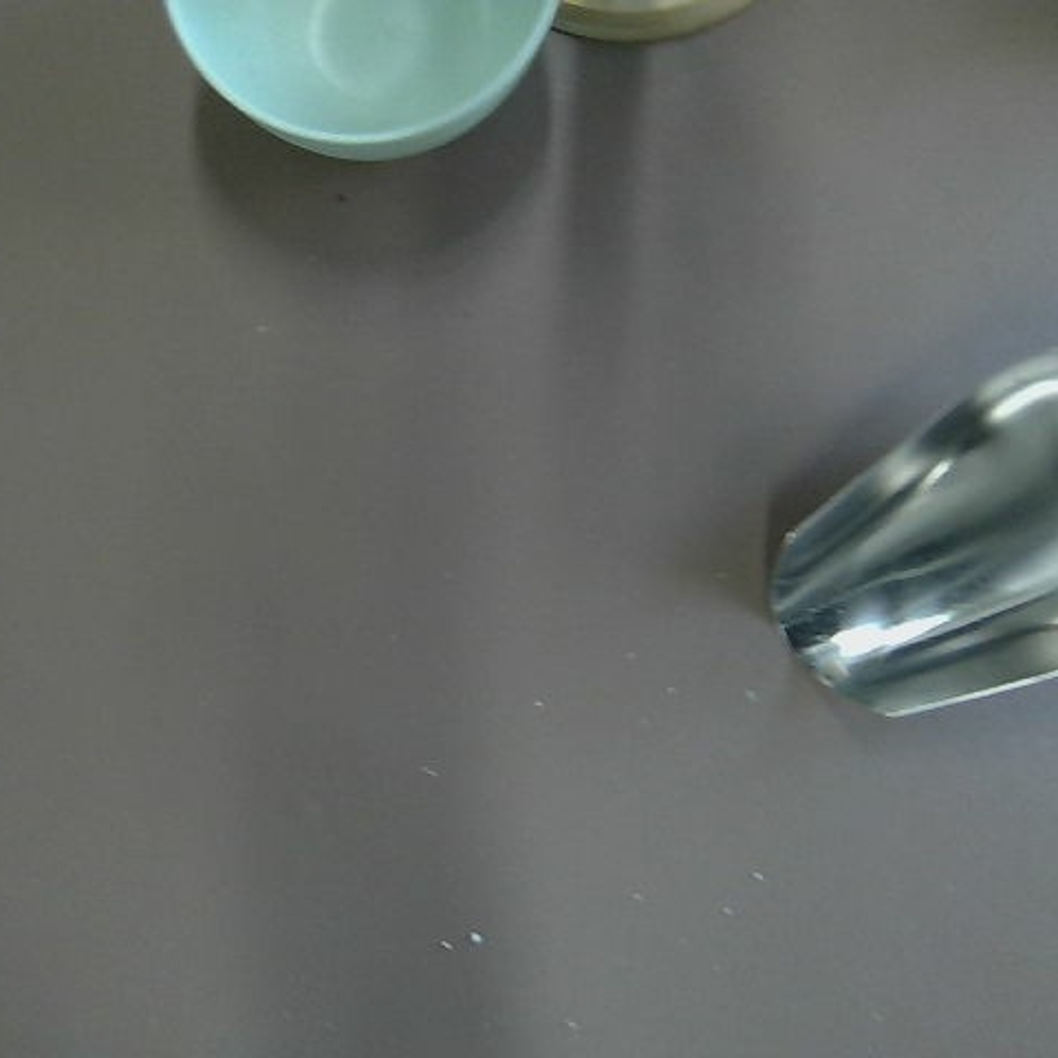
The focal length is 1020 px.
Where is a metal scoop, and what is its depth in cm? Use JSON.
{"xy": [968, 538], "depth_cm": 33.0}
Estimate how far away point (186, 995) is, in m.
0.369
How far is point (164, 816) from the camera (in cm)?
37.4
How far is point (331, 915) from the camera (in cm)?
36.6
